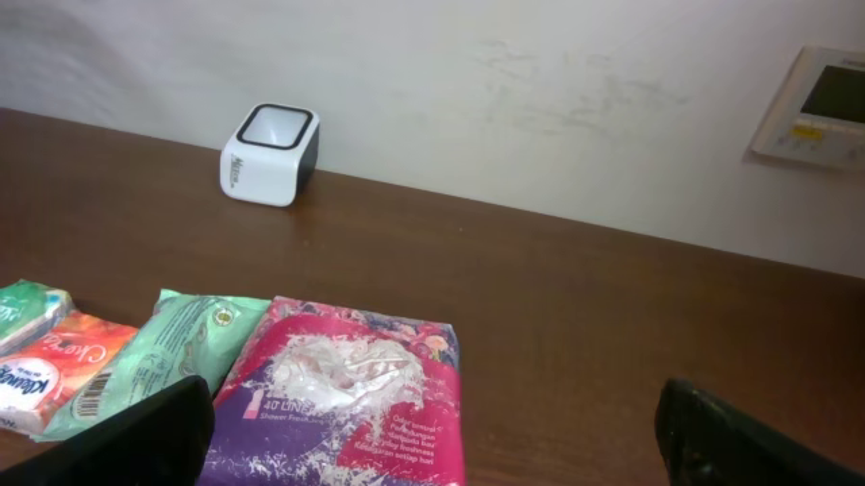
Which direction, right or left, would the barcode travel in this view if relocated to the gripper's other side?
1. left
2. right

2. right

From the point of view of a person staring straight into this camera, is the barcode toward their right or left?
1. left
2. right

2. right

